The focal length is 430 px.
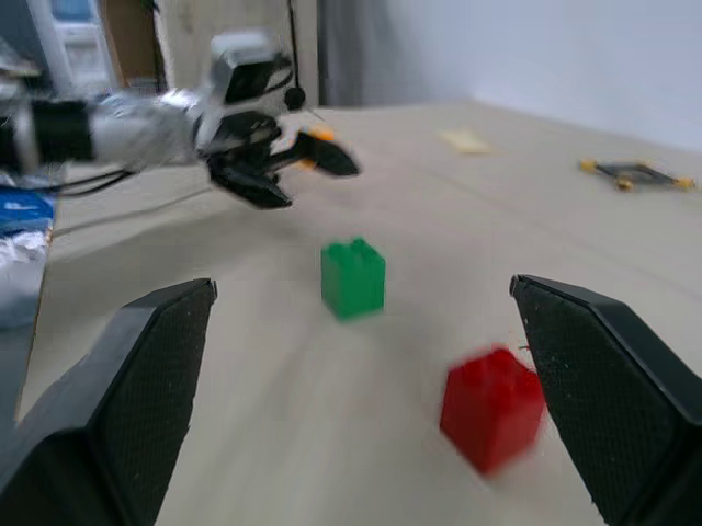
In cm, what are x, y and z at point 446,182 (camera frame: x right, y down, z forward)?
(11.5, -9.1, 49.2)

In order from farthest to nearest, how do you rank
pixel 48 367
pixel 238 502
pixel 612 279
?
pixel 612 279, pixel 48 367, pixel 238 502

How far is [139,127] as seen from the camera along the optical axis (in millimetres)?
337

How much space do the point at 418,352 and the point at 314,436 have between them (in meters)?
0.079

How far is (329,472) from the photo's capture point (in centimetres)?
18.2

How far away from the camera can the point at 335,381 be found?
226 millimetres

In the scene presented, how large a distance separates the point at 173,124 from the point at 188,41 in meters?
0.897

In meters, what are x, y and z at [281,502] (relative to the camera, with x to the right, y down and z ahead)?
(-0.025, 0.096, 0.170)

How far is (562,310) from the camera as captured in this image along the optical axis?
0.274ft

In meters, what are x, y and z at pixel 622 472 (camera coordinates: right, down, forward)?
(0.043, 0.033, 0.066)

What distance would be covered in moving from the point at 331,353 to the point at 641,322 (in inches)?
7.41

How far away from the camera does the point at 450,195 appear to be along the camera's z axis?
1.501 feet

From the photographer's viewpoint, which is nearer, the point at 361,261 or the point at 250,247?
the point at 361,261

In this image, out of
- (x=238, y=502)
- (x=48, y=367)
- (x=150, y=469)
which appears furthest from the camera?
(x=48, y=367)

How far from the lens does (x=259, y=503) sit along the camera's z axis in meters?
0.170

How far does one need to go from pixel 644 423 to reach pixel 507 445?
129 mm

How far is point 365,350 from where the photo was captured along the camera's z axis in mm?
248

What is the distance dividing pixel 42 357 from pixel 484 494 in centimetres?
24.3

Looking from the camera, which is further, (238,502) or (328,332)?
(328,332)

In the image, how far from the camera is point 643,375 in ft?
0.205

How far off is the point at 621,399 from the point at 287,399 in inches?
6.81

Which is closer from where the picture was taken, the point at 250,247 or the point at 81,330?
the point at 81,330

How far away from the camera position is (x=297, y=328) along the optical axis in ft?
0.872
